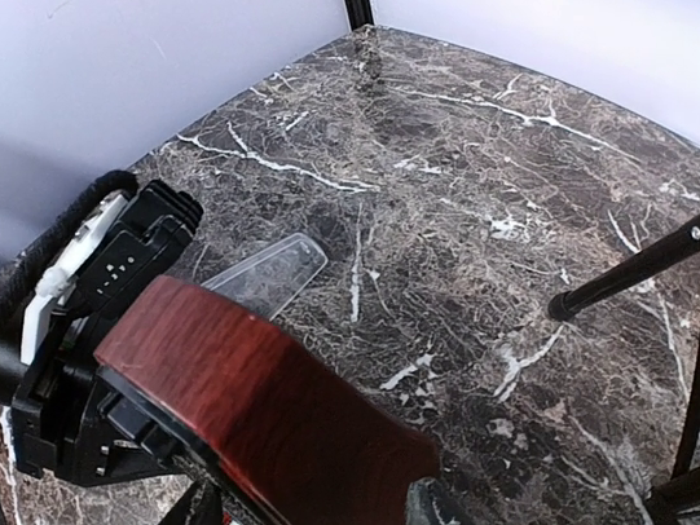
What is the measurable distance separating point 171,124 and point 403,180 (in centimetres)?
35.2

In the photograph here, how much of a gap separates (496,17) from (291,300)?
445 mm

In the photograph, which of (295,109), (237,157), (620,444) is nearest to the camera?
(620,444)

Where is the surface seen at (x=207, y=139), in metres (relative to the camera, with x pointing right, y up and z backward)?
(-0.167, 0.148, -0.494)

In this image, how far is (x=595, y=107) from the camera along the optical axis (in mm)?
417

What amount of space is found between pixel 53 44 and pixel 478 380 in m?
0.546

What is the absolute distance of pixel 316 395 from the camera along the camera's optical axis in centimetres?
9.5

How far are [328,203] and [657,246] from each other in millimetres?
277

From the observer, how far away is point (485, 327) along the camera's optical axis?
0.286 meters

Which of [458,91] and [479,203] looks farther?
[458,91]

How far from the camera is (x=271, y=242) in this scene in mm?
368

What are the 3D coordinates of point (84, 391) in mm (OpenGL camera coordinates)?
(-108, -53, -154)

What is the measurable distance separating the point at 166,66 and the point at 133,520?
51.6 centimetres

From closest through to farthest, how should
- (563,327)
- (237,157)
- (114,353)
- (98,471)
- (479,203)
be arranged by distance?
(114,353)
(98,471)
(563,327)
(479,203)
(237,157)

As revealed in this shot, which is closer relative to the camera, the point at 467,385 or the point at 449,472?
the point at 449,472

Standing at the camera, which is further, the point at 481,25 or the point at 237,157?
the point at 481,25

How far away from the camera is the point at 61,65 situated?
1.340 feet

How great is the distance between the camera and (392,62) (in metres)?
0.533

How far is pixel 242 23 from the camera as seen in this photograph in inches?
21.56

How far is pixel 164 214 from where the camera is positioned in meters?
0.140

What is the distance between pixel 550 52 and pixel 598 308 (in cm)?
34.9

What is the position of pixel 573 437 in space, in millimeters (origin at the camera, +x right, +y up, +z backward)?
(136, -103, -229)

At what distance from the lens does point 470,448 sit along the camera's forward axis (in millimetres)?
239
